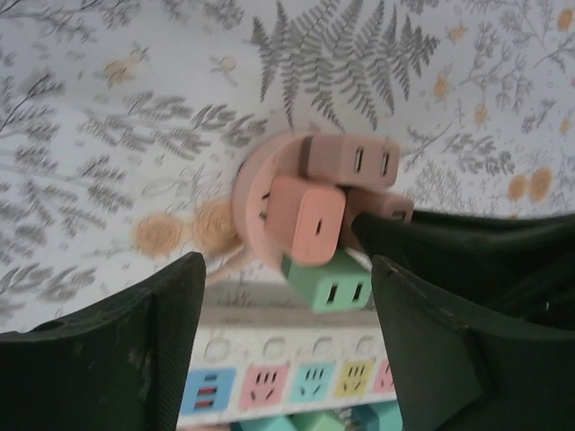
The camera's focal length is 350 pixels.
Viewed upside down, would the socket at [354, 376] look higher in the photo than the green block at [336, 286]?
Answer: yes
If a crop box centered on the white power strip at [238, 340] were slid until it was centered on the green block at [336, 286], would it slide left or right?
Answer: right
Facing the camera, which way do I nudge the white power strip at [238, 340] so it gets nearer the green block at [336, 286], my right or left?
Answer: left
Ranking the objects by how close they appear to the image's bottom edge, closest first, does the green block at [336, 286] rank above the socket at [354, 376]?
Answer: no
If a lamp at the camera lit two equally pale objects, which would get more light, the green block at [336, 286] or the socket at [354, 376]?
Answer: the green block
